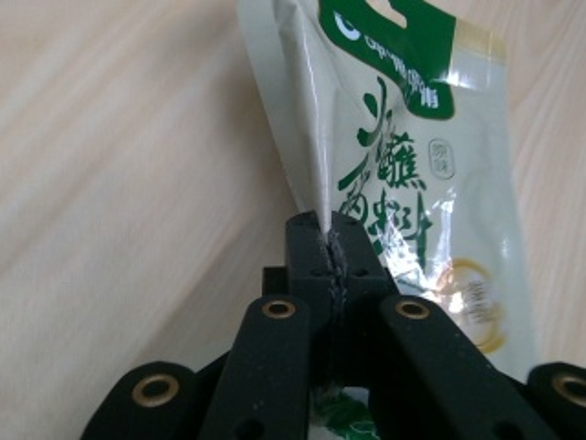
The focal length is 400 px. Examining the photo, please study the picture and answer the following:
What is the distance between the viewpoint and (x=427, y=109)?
6.32 inches

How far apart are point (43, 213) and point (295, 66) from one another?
8.9 centimetres

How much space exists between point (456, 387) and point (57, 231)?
118mm

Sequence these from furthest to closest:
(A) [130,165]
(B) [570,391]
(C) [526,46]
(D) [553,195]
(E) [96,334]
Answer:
(C) [526,46]
(D) [553,195]
(A) [130,165]
(E) [96,334]
(B) [570,391]

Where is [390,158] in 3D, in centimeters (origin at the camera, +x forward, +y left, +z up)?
(13.7, -3.4, 2.1)

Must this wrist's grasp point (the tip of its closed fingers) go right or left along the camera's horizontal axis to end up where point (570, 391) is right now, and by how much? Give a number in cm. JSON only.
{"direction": "right", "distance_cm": 3.3}

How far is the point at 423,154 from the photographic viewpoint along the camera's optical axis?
5.78 inches

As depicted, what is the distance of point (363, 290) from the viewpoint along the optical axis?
3.16 inches

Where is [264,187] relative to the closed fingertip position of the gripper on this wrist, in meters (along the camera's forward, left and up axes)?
(0.028, 0.018, 0.019)

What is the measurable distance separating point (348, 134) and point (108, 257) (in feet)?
0.269

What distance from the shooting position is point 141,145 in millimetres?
138

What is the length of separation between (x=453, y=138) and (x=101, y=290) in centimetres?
13.9

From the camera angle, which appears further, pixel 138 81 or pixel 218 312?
pixel 138 81

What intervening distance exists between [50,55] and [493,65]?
18.9 cm

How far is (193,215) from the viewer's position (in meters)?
0.132

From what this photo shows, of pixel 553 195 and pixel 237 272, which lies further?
pixel 553 195

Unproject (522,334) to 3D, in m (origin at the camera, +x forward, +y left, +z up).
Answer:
(0.139, -0.080, -0.040)

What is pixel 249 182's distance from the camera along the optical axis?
0.141 meters

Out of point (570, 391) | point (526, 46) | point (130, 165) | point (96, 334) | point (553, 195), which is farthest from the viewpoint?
point (526, 46)

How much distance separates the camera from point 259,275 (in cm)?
12.9

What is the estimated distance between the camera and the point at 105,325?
0.114m

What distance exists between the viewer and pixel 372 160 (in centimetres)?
12.6

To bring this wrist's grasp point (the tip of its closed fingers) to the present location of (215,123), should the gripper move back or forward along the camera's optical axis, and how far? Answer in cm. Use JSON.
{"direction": "forward", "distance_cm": 3.3}

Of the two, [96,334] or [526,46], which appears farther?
[526,46]

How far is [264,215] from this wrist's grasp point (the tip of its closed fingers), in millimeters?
31

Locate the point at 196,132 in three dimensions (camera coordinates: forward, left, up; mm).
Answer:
(144, 35, 32)
